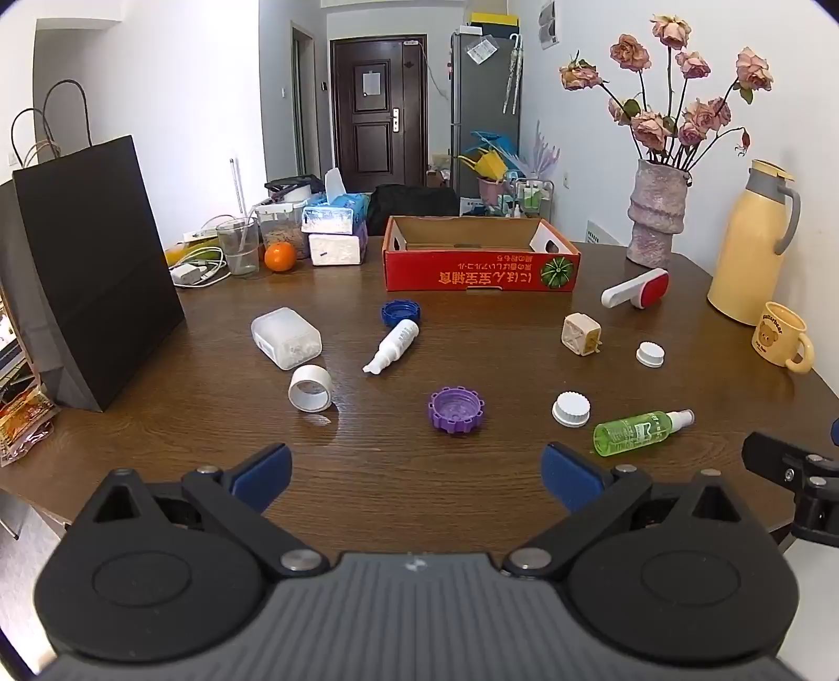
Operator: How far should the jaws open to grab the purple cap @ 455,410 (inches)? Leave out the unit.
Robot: 2.2
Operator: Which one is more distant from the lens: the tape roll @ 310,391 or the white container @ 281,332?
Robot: white container
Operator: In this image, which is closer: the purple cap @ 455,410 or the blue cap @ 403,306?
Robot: purple cap
